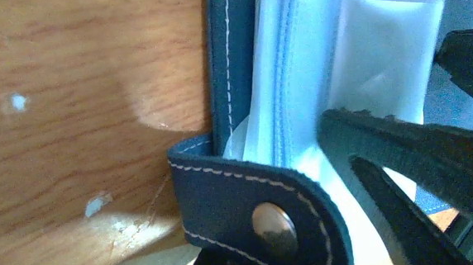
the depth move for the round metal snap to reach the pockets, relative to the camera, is farther
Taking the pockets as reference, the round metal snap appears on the left side in the photo.
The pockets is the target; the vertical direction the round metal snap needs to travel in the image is up.
